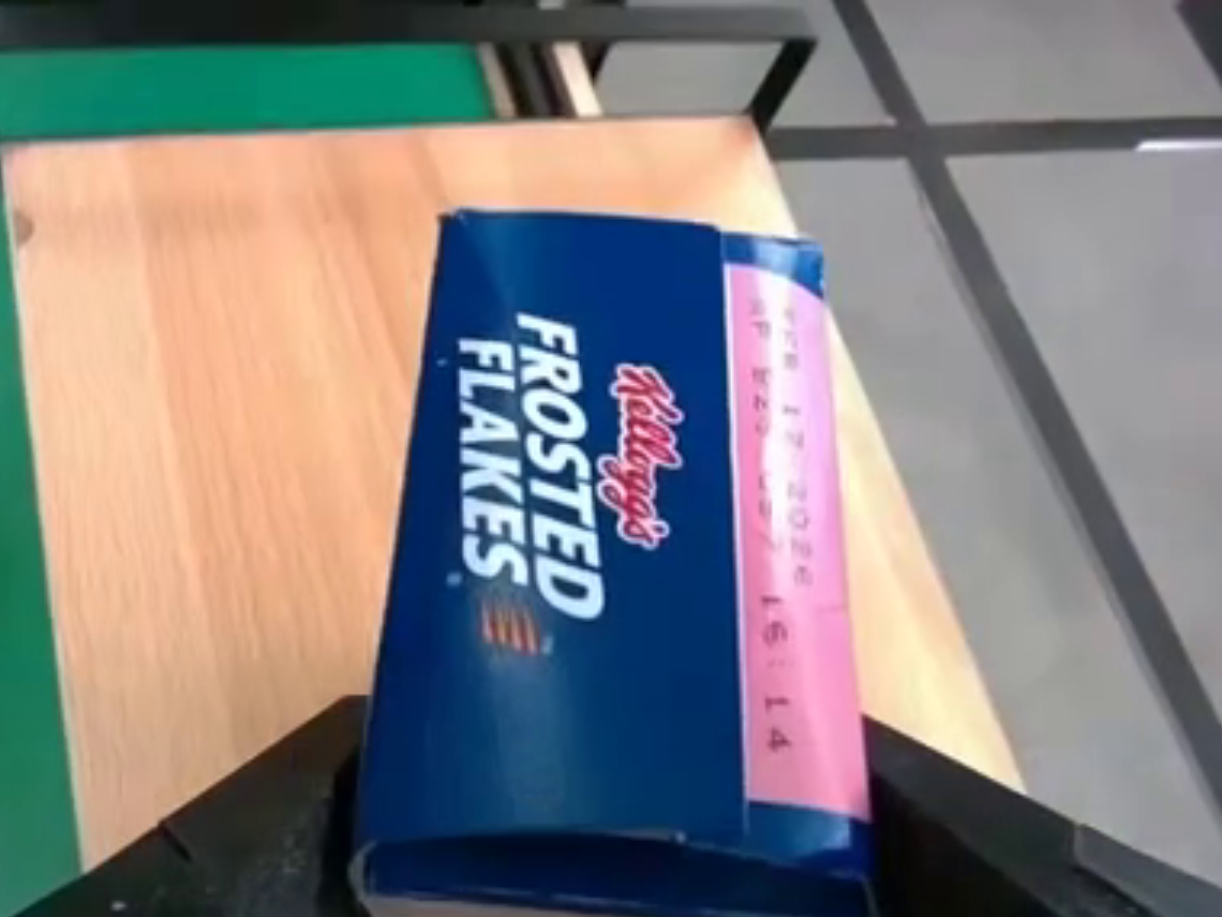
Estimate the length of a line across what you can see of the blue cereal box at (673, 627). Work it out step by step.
Physical size ~ 3.8 cm
Edge pixels: (384, 627), (850, 627)
Size in the image = 850 - 384 = 466 px
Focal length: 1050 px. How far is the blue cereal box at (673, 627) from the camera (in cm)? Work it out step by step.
Distance = focal length * physical size / size in the image = 1050 * 3.8 / 466 = 8.6 cm
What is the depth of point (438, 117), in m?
0.461
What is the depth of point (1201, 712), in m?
1.394
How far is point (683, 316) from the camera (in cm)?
9.4
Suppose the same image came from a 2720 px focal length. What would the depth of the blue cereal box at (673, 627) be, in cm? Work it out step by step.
Distance = focal length * physical size / size in the image = 2720 * 3.8 / 466 = 22.2 cm
